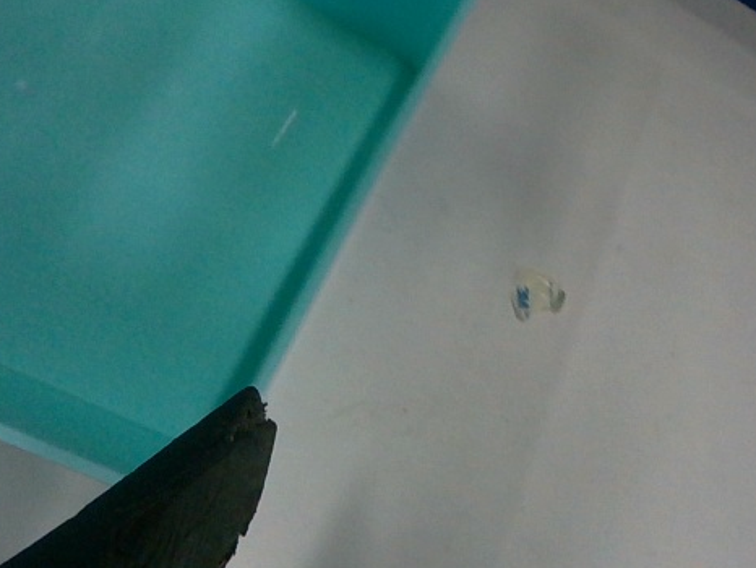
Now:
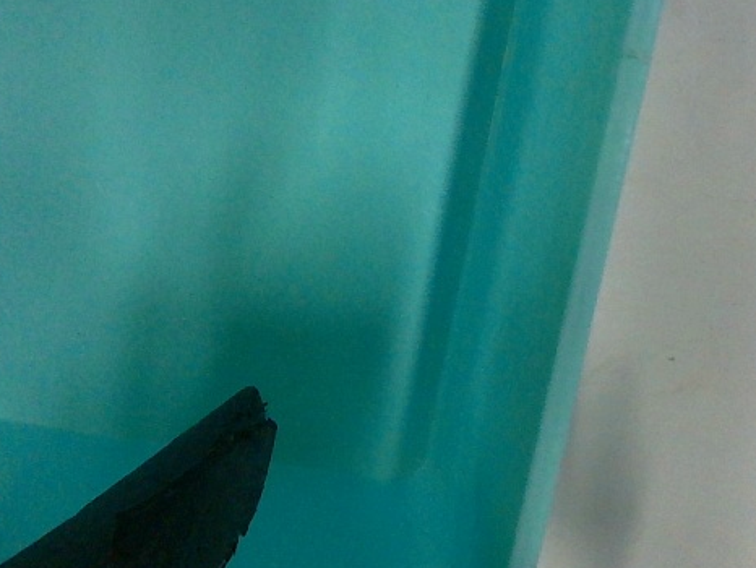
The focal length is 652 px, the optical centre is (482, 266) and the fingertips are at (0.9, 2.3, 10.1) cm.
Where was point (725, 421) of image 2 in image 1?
[434, 463]
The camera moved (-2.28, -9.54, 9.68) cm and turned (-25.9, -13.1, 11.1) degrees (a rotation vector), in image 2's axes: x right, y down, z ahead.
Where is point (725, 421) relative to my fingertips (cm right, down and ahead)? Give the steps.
Match in image 1: (434, 463)
Lens distortion: small
Without the rotation = (434, 463) rotated by (25.9, 13.1, -11.1) degrees = (594, 154)
Disparity in y = 154 - 421 = -267 px
Pixels from centre = 154 - 266 = -112 px
Depth = (focal length × move down - pixels from centre × move ahead) / disparity = (652 × (-9.54) - (-112) × 9.68) / (-267) = (-6220.08 - (-1084.16)) / (-267) = -5135.92 / (-267) = 19.2 cm
Right of the camera = (x - centre x) × depth / focal length = (725 - 482) × 19.2 / 652 = 7.2 cm
Down from the camera = (y - centre y) × depth / focal length = (421 - 266) × 19.2 / 652 = 4.6 cm
Offset = (right, down, depth) - fingertips = (7.2, 4.6, 19.2) - (0.9, 2.3, 10.1) = (6.3, 2.3, 9.1) cm
Between the fingers? no
